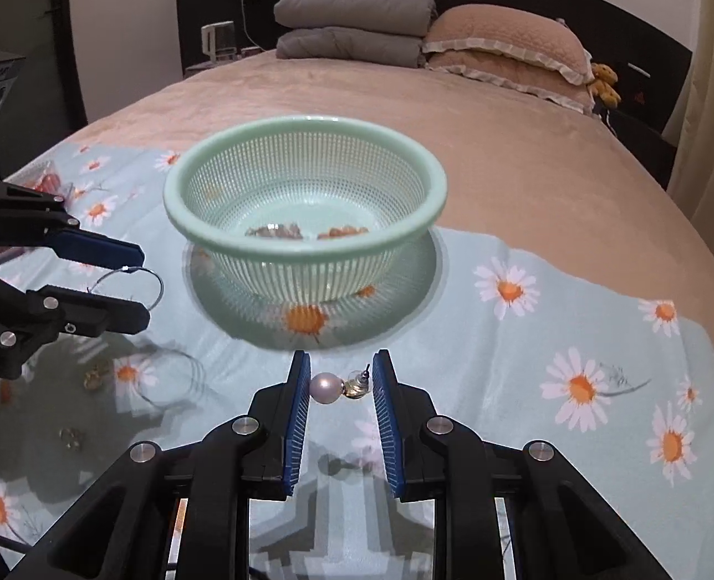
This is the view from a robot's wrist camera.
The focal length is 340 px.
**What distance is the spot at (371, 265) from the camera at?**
21.2 centimetres

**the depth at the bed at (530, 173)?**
42.8 centimetres

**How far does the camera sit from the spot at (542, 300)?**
24.5 centimetres

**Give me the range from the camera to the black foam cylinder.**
no black foam cylinder in view

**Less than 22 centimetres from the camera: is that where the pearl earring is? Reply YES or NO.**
YES

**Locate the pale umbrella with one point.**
not found

